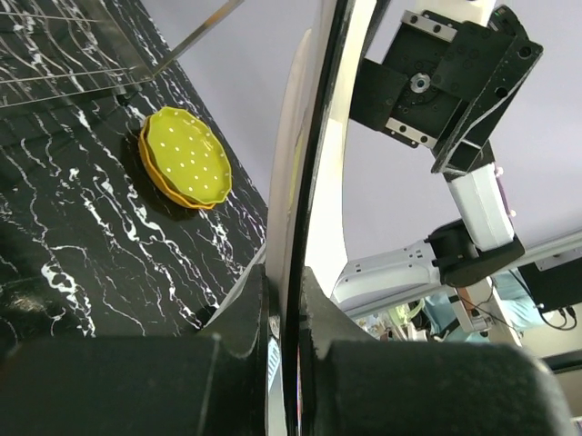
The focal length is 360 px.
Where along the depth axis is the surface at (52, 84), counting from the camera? That's 49.2 centimetres.
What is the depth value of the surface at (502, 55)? About 26.2 centimetres.
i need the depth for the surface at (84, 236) Maybe 43.8 centimetres.
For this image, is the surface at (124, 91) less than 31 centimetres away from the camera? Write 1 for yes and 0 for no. 0
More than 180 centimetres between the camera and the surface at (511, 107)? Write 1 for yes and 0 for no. 0
